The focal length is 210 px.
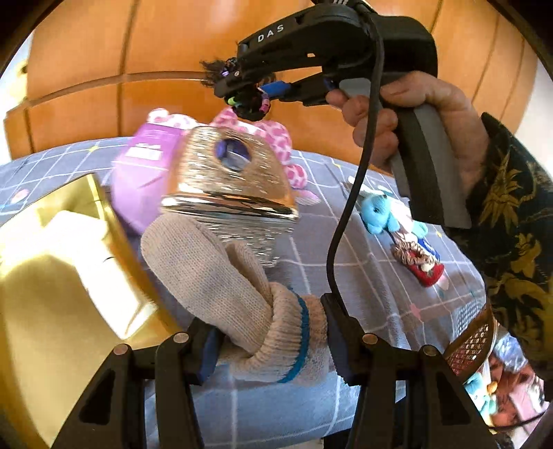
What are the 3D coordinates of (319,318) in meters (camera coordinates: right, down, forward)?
(0.023, 0.040, 0.102)

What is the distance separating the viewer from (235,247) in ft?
0.346

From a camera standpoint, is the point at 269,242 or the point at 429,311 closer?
the point at 269,242

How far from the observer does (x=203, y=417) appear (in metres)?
0.120

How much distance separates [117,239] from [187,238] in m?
0.143

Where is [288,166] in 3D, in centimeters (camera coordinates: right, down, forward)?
(2.4, -13.3, 36.5)

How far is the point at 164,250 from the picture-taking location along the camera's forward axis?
0.262ft

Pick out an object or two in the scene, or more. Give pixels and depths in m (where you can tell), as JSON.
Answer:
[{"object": "gold tin", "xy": [69, 256]}, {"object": "shiny gold lid", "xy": [228, 183], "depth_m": 0.165}, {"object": "purple packet", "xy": [145, 173], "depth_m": 0.168}, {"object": "beige knit glove", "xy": [221, 276], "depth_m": 0.086}, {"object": "pink spotted plush", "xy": [273, 138], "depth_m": 0.290}, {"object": "blue plush", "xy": [380, 211], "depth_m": 0.357}]

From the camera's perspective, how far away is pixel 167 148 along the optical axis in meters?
0.195

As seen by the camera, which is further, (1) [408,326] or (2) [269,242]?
(1) [408,326]

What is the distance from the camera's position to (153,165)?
16.9 cm

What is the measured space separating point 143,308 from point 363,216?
0.388 meters

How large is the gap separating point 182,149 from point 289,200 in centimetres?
12.1

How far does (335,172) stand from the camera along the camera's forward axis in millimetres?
502

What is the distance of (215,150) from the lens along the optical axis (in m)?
0.195

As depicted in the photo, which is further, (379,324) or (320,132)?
(320,132)

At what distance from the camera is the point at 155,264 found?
0.079m

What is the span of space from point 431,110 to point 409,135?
0.088 ft
